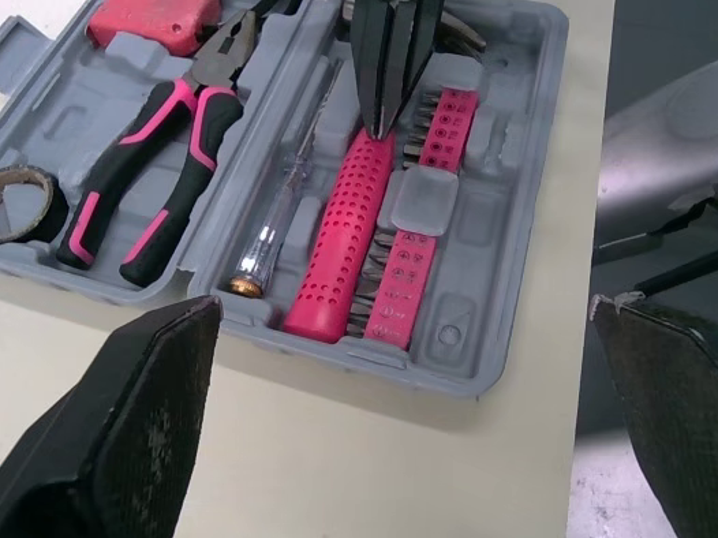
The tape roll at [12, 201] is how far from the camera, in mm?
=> The depth is 238 mm.
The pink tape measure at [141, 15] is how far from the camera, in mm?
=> The depth is 273 mm.
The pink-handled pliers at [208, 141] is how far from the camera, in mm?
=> The depth is 236 mm.
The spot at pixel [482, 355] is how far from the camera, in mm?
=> The depth is 191 mm.
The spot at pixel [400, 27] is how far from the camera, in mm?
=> The depth is 204 mm.
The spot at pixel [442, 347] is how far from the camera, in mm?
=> The depth is 198 mm.
